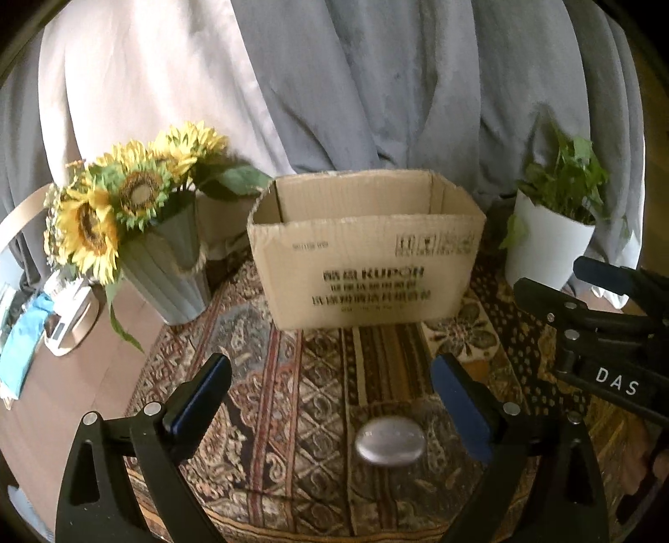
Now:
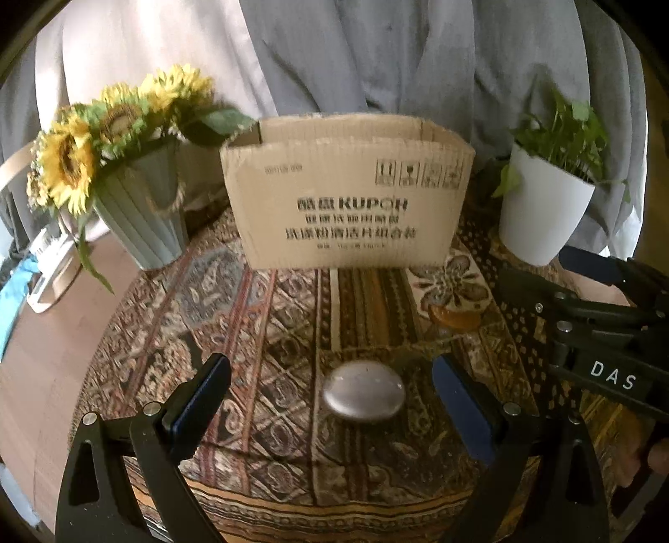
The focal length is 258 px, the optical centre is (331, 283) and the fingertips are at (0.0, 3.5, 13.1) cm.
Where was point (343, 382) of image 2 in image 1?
[372, 433]
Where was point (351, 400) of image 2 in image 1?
[378, 448]
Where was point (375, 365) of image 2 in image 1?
[399, 417]
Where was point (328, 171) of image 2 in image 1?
[352, 247]
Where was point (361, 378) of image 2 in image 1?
[387, 429]
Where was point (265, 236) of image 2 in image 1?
[292, 303]
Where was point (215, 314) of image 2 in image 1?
[248, 374]
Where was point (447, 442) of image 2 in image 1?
[461, 477]
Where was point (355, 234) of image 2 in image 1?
[376, 298]
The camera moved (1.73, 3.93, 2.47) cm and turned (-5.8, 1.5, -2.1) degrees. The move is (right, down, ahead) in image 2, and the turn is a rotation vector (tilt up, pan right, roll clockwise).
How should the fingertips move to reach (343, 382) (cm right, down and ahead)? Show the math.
In image 1: (372, 433)
Lens distortion: too large to triangulate
Depth by eye ≈ 17.2 cm
Right of the camera ≈ 0.8 cm
Down from the camera ≈ 6.9 cm
From the fingertips = (right, down, depth) - fingertips = (0.8, 6.9, 17.2) - (0.0, 3.5, 13.1) = (0.8, 3.4, 4.1) cm
Would closing now pinch that exact spot? no
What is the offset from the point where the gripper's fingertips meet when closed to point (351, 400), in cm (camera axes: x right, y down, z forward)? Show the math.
In image 1: (378, 448)
Lens distortion: too large to triangulate
Depth by eye ≈ 16.4 cm
Right of the camera ≈ 1.3 cm
Down from the camera ≈ 8.1 cm
From the fingertips = (right, down, depth) - fingertips = (1.3, 8.1, 16.4) - (0.0, 3.5, 13.1) = (1.3, 4.6, 3.3) cm
Would closing now pinch that exact spot? no
